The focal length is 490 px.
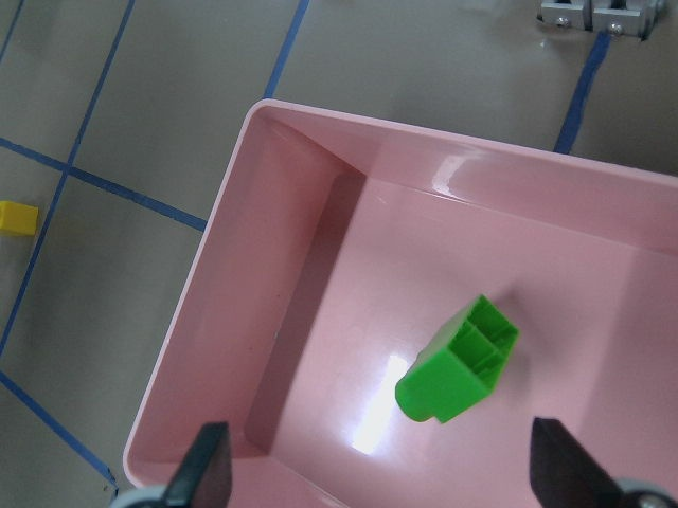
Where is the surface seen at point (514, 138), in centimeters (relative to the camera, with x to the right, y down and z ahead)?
(11.4, -7.7, 32.5)

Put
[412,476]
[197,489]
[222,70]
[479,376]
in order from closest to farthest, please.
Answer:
[197,489], [479,376], [412,476], [222,70]

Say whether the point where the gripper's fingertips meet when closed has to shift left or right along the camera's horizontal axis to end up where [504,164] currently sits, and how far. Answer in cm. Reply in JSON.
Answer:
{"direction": "right", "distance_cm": 6.5}

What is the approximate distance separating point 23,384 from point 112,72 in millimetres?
349

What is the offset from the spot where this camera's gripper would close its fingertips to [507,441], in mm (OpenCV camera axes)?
(88, 55, 134)

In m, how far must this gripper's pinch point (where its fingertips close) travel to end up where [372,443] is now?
0.186

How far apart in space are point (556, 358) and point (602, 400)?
0.032 meters

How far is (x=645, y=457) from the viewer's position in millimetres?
261

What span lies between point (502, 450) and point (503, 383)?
3.9 centimetres

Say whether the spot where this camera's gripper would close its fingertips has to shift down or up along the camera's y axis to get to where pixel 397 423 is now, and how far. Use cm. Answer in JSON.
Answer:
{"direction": "down", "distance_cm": 5.5}

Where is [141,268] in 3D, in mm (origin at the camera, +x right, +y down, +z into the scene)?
(-189, 14, 467)

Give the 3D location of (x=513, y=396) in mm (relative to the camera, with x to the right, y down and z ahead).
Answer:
(104, 86, 297)

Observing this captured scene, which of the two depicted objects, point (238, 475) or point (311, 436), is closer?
point (238, 475)

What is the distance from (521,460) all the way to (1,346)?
55.3 cm

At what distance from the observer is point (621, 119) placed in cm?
29.7

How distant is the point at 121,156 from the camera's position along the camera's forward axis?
1.663 ft

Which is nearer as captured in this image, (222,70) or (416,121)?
(416,121)

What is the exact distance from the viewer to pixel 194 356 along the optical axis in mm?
317

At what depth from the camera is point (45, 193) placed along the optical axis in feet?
1.832

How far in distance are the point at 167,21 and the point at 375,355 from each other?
40.8cm

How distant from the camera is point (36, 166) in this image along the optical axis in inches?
22.67

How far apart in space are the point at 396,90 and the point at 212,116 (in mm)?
182

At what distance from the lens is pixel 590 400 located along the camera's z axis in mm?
278

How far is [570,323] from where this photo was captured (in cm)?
28.9

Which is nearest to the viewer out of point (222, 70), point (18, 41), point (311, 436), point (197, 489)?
point (197, 489)

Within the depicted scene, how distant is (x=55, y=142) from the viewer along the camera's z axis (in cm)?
56.6

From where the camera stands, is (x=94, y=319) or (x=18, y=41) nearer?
(x=94, y=319)
